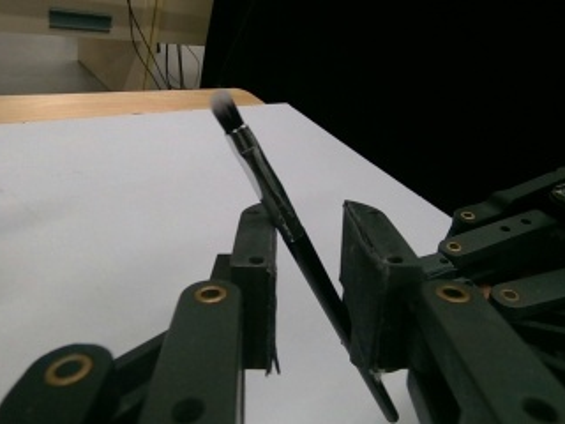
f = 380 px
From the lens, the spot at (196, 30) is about 65.6 inches away.
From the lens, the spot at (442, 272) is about 5.2 inches away.
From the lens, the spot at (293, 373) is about 10.0 inches away.
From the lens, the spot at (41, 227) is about 10.8 inches away.
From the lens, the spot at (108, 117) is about 16.7 inches away.
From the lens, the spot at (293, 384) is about 9.7 inches away.
